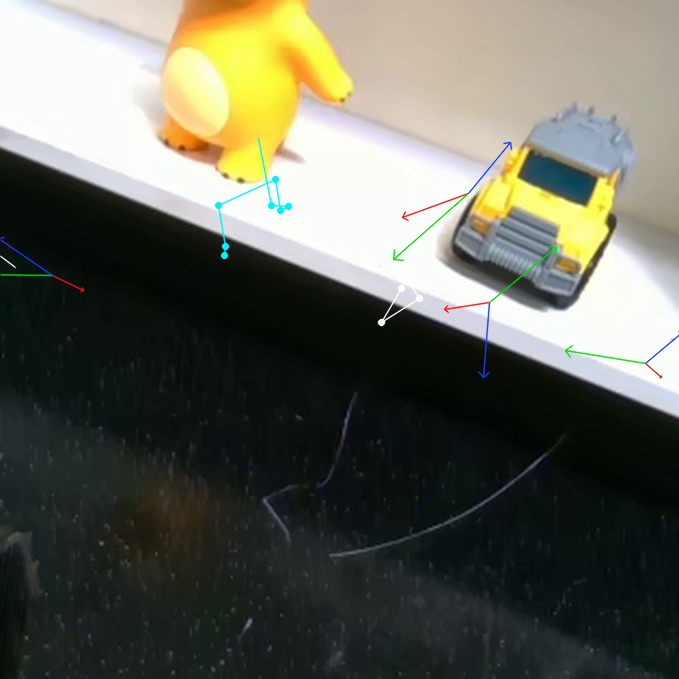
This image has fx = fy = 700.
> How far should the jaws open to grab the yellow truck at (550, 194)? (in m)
approx. 0.054 m
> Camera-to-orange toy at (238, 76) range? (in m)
approx. 0.306 m
